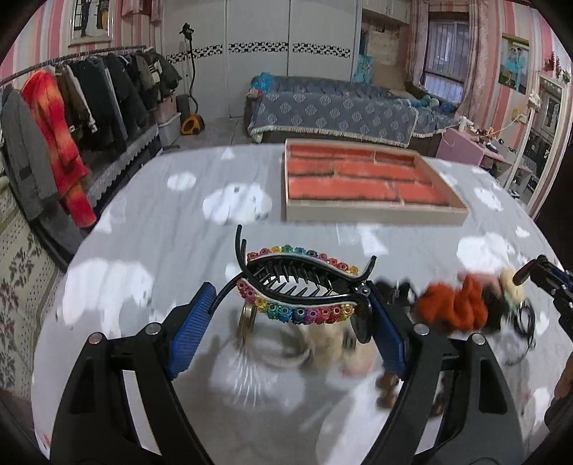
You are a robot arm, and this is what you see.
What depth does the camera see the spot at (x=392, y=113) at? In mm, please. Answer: 1443mm
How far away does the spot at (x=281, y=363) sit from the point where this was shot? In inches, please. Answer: 6.9in
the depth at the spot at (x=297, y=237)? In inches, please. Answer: 11.6in
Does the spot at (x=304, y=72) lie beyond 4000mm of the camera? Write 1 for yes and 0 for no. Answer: 0
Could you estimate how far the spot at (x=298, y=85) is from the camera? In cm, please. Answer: 263.0cm
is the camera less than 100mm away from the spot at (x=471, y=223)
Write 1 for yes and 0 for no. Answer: 0
